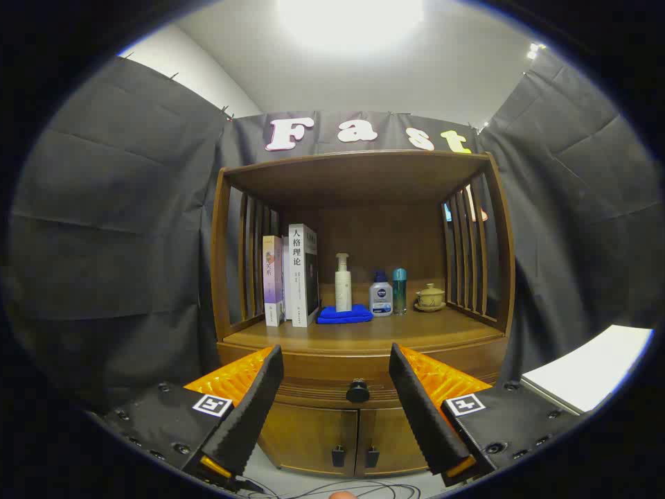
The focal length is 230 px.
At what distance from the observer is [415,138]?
46.77 inches

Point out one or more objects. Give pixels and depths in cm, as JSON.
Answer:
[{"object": "countertop", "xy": [431, 331], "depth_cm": 38.7}, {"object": "wooden cabinet", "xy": [363, 340], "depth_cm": 37.9}, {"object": "folded blue cloth", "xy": [344, 316], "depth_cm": 50.9}, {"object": "round dark knob", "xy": [358, 391], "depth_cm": 28.1}, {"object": "small lidded cup", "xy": [430, 297], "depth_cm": 54.2}, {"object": "white pump bottle", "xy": [343, 280], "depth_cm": 57.8}]

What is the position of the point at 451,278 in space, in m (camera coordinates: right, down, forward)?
(0.349, 0.094, 0.599)

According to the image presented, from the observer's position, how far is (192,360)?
26.96 inches

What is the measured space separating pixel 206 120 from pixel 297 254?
4.042 ft

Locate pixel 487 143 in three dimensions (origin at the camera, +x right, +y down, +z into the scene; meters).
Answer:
(1.072, -0.879, 1.143)

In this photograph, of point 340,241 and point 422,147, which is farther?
point 422,147

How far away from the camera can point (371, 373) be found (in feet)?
1.025

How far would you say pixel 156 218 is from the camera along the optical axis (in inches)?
28.88

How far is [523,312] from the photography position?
2.504ft

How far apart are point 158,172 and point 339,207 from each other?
0.843 metres

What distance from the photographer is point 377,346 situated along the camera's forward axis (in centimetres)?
34.1

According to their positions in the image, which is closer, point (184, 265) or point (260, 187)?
point (260, 187)

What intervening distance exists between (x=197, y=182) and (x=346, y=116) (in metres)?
1.035

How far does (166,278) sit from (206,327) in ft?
0.936

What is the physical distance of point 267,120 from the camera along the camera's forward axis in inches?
49.51

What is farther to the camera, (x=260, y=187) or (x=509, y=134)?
(x=509, y=134)

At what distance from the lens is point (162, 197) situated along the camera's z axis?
2.508 feet
